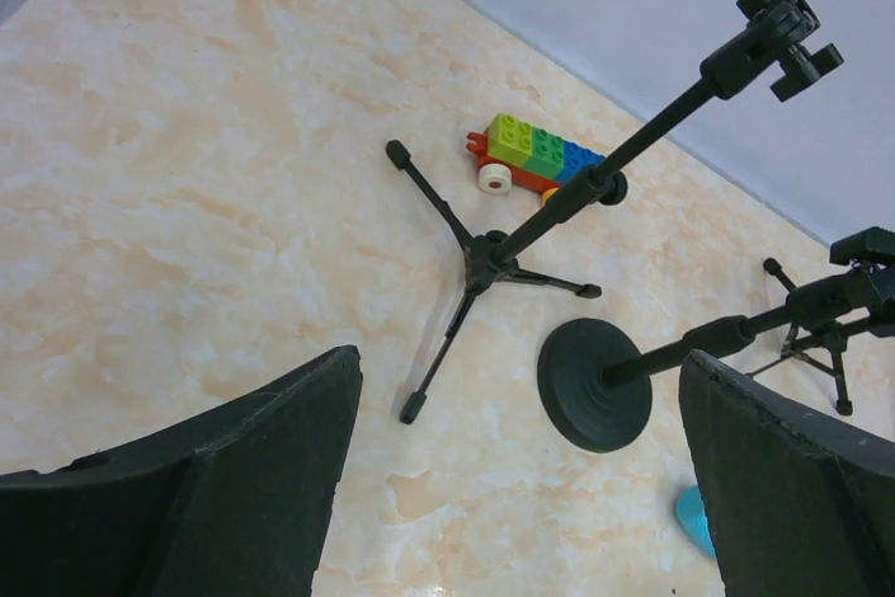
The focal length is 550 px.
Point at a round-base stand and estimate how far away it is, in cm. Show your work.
Position in the image: (601, 413)
Edge pixels: (570, 321), (617, 448)
Size in pixels = √((617 − 570)² + (448 − 321)²) = 135 px
Actual size ≈ 10.7 cm
Distance = focal length × actual size ÷ size in pixels = 550 × 10.7 ÷ 135 = 43.6 cm
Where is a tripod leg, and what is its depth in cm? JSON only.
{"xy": [417, 399], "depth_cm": 35.6}
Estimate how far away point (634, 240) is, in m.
0.553
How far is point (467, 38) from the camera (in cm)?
53.3
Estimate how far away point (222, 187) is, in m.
0.355
